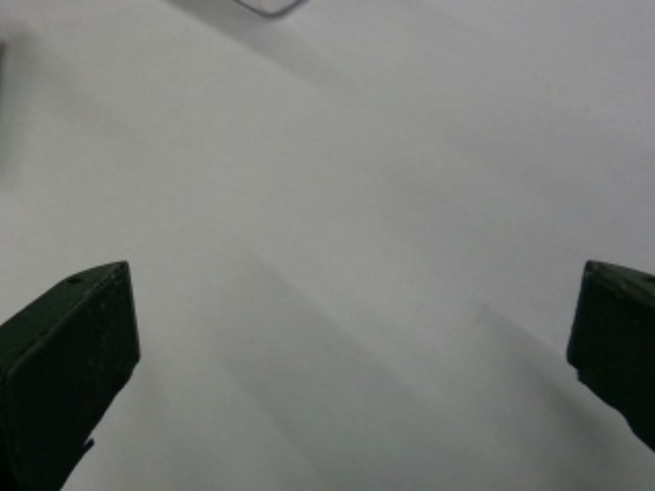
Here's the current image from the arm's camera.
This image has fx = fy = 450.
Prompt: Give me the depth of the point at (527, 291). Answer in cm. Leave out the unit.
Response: 12.2

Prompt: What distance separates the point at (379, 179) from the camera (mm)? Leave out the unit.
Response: 145

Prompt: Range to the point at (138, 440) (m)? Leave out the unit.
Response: 0.111

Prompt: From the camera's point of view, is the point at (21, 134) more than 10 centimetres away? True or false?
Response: True.

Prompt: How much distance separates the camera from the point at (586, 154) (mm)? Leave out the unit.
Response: 143

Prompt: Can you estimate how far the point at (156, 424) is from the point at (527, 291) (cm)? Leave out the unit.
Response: 10.4

